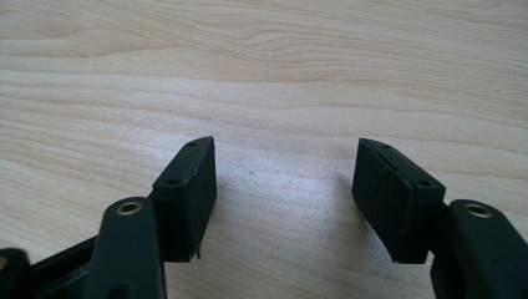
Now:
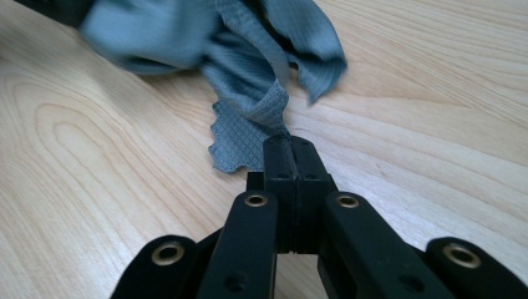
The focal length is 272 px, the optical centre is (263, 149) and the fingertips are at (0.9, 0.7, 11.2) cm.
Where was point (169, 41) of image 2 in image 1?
out of view
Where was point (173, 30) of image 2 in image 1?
out of view
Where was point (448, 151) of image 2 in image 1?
[161, 84]
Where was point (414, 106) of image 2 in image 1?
[137, 55]
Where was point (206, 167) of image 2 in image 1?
out of view
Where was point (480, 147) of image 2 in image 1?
[186, 75]
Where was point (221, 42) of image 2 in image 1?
out of view
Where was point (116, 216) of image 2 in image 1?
out of view
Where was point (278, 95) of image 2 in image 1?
out of view
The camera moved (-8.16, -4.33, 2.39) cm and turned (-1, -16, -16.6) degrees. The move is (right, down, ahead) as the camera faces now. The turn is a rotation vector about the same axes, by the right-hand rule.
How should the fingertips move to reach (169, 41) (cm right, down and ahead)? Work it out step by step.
Match in image 1: out of view, so can't triangulate
Estimated depth ≈ 14.1 cm
Right of the camera = (x − centre x) × depth ÷ focal length = (169 − 263) × 14.1 ÷ 272 = -4.9 cm
Down from the camera = (y − centre y) × depth ÷ focal length = (41 − 149) × 14.1 ÷ 272 = -5.6 cm
From the fingertips = (right, down, depth) − fingertips = (-4.9, -5.6, 14.1) − (0.9, 0.7, 11.2) = (-5.8, -6.3, 2.9) cm
Between the fingers? no
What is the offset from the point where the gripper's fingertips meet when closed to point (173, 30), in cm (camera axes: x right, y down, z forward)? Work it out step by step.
Match in image 1: out of view, so can't triangulate
Estimated depth ≈ 14.1 cm
Right of the camera = (x − centre x) × depth ÷ focal length = (173 − 263) × 14.1 ÷ 272 = -4.7 cm
Down from the camera = (y − centre y) × depth ÷ focal length = (30 − 149) × 14.1 ÷ 272 = -6.2 cm
From the fingertips = (right, down, depth) − fingertips = (-4.7, -6.2, 14.1) − (0.9, 0.7, 11.2) = (-5.6, -6.9, 2.9) cm
Between the fingers? no
